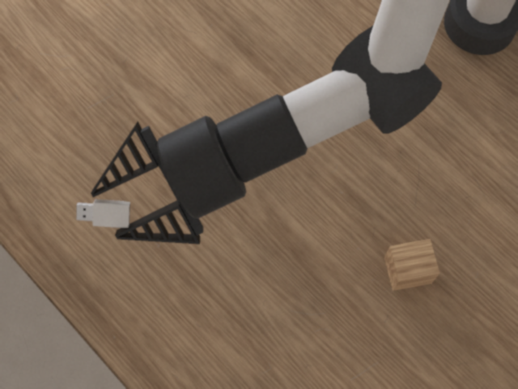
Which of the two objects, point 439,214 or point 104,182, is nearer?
point 104,182

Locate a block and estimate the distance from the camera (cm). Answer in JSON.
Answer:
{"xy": [411, 264], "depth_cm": 67.4}

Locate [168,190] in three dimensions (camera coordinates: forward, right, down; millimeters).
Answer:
(729, -80, -3)

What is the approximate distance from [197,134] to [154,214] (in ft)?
0.241

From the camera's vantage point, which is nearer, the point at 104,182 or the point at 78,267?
the point at 104,182

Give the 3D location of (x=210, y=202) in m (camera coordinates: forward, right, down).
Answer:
(0.569, -0.034, 0.005)

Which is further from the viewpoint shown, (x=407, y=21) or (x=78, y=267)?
(x=78, y=267)

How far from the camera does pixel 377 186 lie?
0.732 m

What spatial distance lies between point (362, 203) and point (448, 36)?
189mm

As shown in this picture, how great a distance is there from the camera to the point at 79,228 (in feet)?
2.349

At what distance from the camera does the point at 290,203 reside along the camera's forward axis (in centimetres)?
72.6

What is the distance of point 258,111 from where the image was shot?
0.567 meters

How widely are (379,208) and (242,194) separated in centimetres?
19.0

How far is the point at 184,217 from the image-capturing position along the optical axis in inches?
23.24

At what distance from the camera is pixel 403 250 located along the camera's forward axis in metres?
0.678

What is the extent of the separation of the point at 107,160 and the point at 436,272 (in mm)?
303

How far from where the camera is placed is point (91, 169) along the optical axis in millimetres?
736

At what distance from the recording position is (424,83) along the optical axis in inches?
21.44
